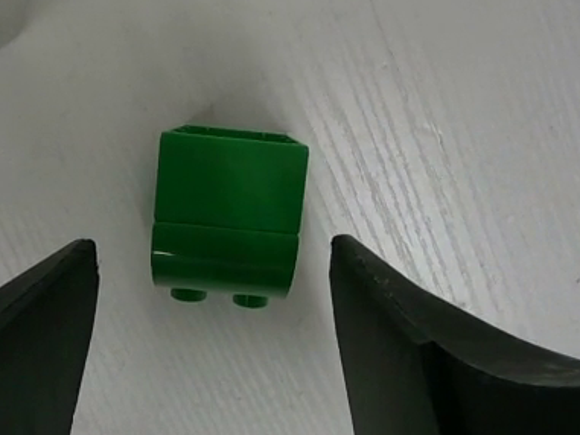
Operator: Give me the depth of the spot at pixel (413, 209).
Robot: About 18.0 centimetres
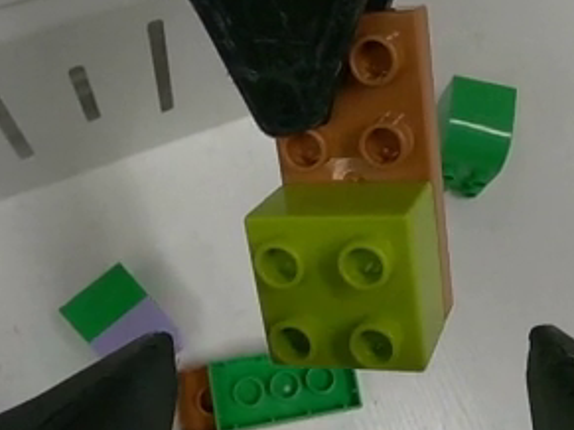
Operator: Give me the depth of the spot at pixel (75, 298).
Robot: About 33.4 centimetres
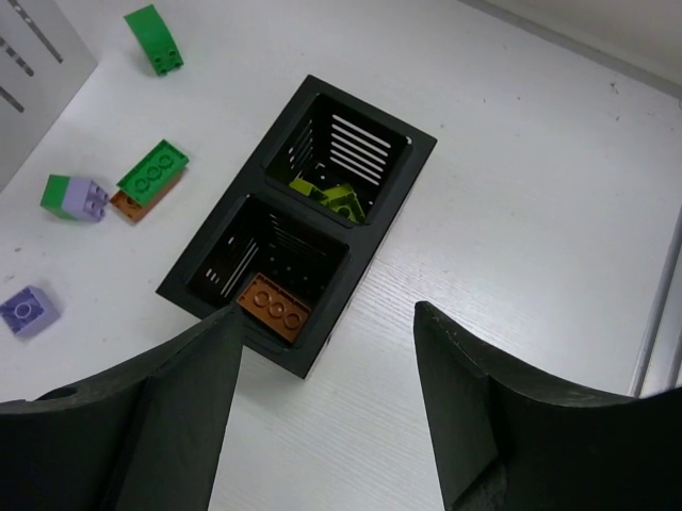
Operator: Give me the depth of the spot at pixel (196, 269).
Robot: About 26.1 centimetres
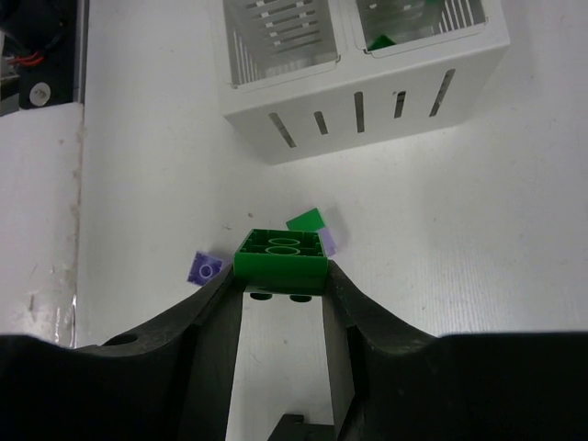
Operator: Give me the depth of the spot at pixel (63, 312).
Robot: About 40.0 centimetres
